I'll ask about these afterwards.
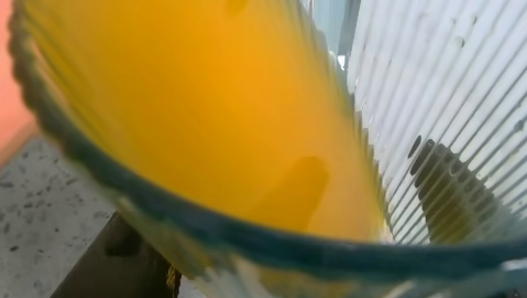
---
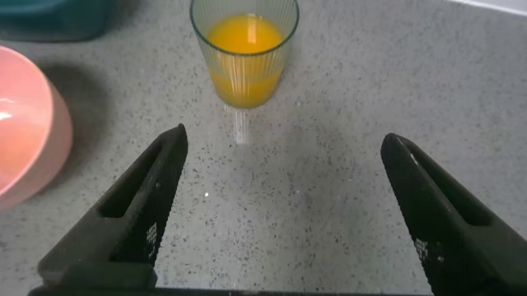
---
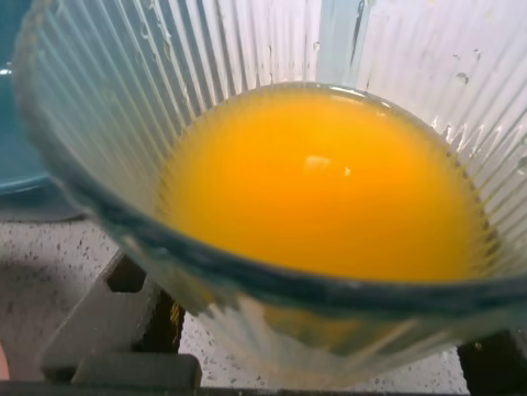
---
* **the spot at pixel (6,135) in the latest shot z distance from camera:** 288 mm.
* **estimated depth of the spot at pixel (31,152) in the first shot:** 141 mm.
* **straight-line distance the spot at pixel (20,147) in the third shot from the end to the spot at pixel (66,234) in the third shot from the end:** 39 mm.
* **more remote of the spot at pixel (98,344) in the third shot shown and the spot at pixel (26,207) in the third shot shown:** The spot at pixel (26,207) in the third shot shown.
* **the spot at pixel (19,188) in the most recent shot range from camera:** 177 mm.
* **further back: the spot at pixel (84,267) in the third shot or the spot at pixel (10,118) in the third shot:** The spot at pixel (10,118) in the third shot.
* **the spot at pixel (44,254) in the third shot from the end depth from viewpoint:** 140 mm.
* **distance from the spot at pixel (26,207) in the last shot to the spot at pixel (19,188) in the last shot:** 26 mm.
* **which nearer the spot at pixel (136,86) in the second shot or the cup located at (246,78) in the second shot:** The cup located at (246,78) in the second shot.
